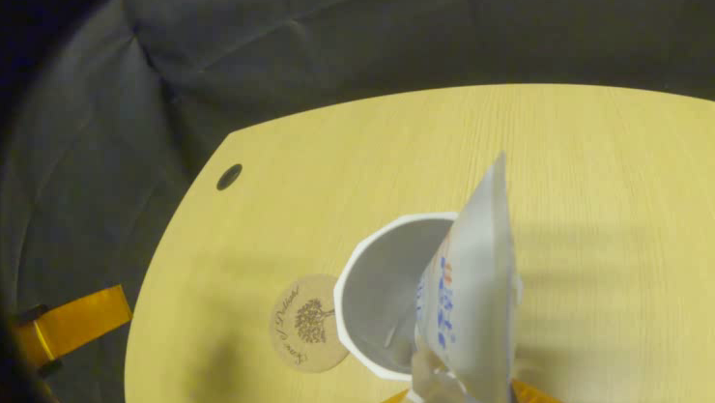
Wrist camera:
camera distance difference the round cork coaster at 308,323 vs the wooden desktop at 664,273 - 145 millimeters
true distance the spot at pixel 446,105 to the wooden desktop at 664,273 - 371 millimeters
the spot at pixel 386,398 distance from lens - 206 millimeters
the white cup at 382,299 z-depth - 199 millimeters
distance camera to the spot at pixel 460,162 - 333 millimeters
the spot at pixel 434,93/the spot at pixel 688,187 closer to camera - The spot at pixel 688,187
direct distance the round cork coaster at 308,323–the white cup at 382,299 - 131 millimeters
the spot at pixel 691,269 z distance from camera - 133 millimeters
